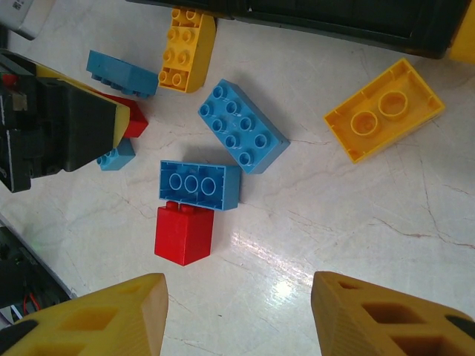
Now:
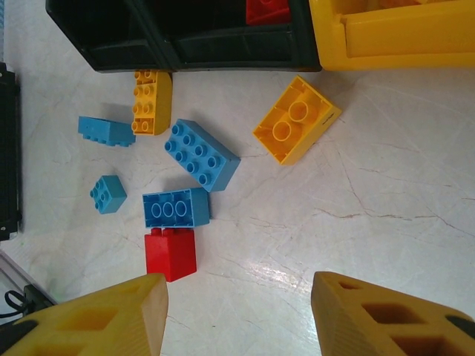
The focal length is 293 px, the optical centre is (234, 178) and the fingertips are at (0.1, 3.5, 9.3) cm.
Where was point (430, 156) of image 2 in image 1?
out of view
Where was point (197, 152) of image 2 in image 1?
[243, 125]
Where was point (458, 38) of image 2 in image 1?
out of view
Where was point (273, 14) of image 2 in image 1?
out of view
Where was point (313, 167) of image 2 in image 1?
[384, 171]
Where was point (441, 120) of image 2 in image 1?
out of view
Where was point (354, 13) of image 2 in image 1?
out of view
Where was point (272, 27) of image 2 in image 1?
out of view
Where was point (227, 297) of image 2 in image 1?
[242, 289]
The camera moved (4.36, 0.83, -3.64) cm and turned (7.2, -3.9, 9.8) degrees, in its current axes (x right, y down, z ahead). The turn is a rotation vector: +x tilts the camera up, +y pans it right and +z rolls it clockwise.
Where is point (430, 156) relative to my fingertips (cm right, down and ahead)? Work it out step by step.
Match in image 1: out of view, so can't triangulate
Depth by eye ≈ 15.9 cm
Right of the camera ≈ 10.8 cm
Down from the camera ≈ -1.3 cm
From the fingertips = (right, down, depth) - fingertips = (10.8, -1.3, 15.9) - (0.1, 3.5, 9.3) = (10.7, -4.8, 6.6) cm
Between the fingers? no
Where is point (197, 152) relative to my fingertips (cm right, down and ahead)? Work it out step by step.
Match in image 1: (243, 125)
Lens distortion: small
With the camera's turn undone = (243, 125) rotated by (-7.2, 3.9, -9.8) degrees = (257, 160)
Disparity in x = 257 - 197 = 60 px
Pixels from centre = 257 - 234 = 23 px
Depth = (focal length × move right - pixels from centre × move ahead) / disparity = (293 × 4.36 - 23 × (-3.64)) / 60 = (1277.48 - (-83.72)) / 60 = 1361.2 / 60 = 22.7 cm
Right of the camera = (x - centre x) × depth / focal length = (197 - 234) × 22.7 / 293 = -2.9 cm
Down from the camera = (y - centre y) × depth / focal length = (152 - 178) × 22.7 / 293 = -2.0 cm
From the fingertips = (right, down, depth) - fingertips = (-2.9, -2.0, 22.7) - (0.1, 3.5, 9.3) = (-3.0, -5.5, 13.4) cm
Between the fingers? no
